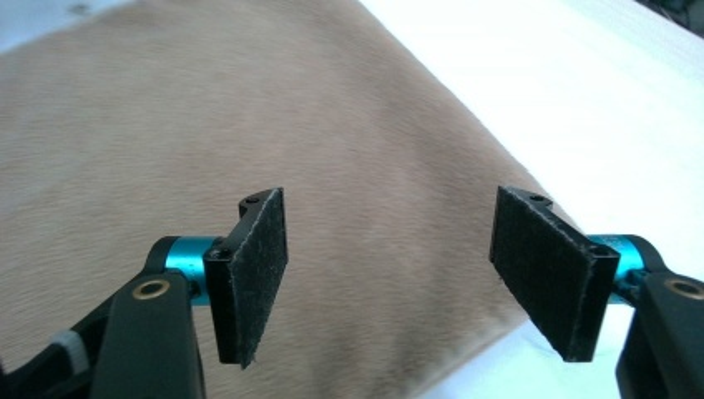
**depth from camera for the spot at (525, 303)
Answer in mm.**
91 mm.

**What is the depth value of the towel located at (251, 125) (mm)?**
237 mm.

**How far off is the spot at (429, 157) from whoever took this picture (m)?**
0.217 m.

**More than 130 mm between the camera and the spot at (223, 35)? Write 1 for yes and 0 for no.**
1

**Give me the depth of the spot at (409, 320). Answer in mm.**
171 mm.

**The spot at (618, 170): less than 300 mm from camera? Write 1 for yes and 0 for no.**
1

